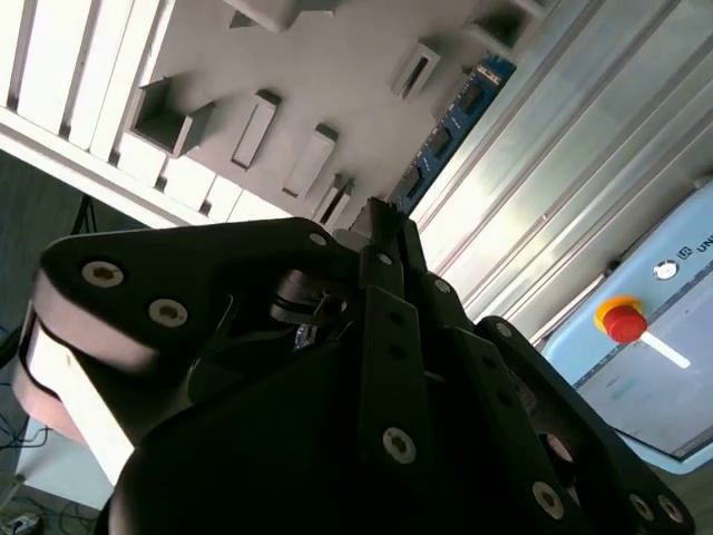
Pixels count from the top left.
Along the camera's viewing axis, the point at [212, 41] is 29 centimetres out.
The Euclidean distance from the point at [567, 270] to the point at [212, 41] measures 33 centimetres.
Between the point at [234, 229] and the point at [181, 126], the one lying at greater depth is the point at [181, 126].
The distance from the camera to the point at [310, 407] is 7 centimetres.
The real-world distance between the point at [234, 229] and the point at [105, 186] is approximately 32 centimetres.
Looking through the camera, the point at [74, 105] is about 33 centimetres away.
The distance from the point at [310, 407] to the point at [74, 105] is 36 centimetres.
